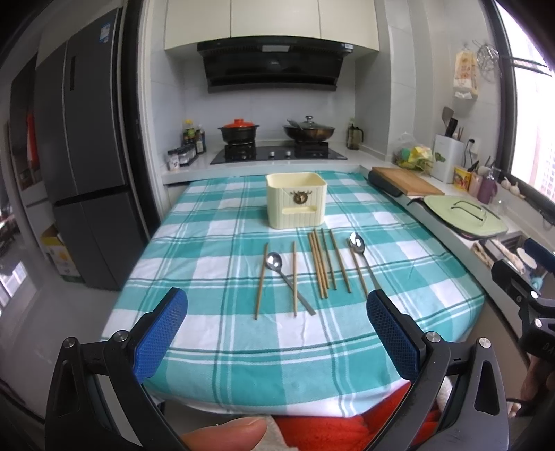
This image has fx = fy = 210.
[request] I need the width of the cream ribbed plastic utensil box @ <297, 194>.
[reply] Around 6.2 inches, I'd say.
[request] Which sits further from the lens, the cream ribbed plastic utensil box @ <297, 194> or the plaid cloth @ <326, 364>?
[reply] It's the cream ribbed plastic utensil box.
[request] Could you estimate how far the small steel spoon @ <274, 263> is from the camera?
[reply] Somewhere near 18.3 inches.
